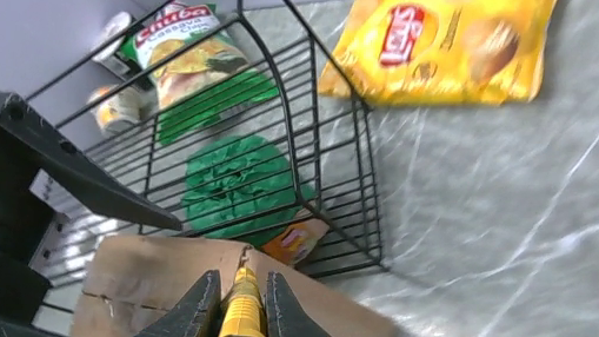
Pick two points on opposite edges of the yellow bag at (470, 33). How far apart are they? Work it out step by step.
Real size ≈ 21.1 cm
Edge pixels: (347, 43), (547, 27)
Apparent size = √((547 − 347)² + (43 − 27)²) = 201 px
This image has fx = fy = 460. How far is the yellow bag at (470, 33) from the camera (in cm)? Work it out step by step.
Distance = focal length × real size / apparent size = 460 × 21.1 / 201 = 48.3 cm
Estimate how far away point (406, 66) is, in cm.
49.3
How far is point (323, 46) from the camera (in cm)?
44.9
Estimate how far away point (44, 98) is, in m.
0.789
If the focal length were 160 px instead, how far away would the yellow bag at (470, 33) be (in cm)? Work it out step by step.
Distance = focal length × real size / apparent size = 160 × 21.1 / 201 = 16.8 cm
